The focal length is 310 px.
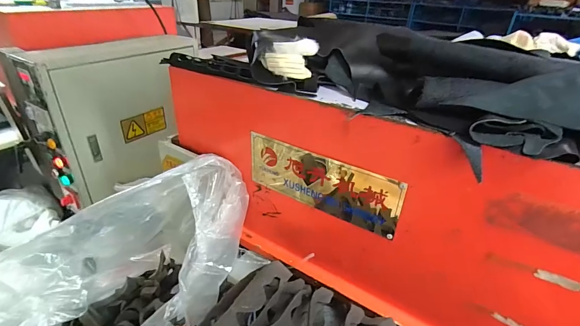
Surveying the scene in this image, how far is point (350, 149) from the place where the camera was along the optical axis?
0.463 m

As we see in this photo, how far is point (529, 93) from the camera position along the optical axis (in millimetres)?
378

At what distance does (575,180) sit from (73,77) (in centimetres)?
101.4

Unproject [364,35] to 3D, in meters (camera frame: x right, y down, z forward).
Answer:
(0.143, -0.245, 0.602)

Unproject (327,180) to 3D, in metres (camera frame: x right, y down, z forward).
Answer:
(0.061, 0.028, 0.510)

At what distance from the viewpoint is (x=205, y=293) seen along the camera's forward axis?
21.84 inches

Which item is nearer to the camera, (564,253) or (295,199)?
(564,253)

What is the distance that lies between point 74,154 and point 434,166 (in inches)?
37.36

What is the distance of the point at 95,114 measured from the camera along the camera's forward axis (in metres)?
0.897

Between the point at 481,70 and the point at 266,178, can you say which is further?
the point at 266,178

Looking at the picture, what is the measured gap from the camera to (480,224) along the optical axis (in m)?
0.396

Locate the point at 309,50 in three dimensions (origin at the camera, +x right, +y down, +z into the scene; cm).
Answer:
(3.1, -18.4, 51.6)

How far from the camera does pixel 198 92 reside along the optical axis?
62.5 centimetres

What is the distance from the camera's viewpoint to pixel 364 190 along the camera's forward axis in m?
0.472

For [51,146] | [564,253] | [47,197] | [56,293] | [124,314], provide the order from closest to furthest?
1. [564,253]
2. [56,293]
3. [124,314]
4. [51,146]
5. [47,197]

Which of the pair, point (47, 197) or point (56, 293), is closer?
point (56, 293)

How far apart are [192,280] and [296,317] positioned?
0.622ft

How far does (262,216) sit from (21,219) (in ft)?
3.439

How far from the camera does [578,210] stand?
1.097 ft

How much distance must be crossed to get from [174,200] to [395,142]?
1.710ft

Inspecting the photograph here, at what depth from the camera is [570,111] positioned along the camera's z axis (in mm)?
349

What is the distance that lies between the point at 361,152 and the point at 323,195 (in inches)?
4.33

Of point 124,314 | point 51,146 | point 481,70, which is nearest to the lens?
point 481,70
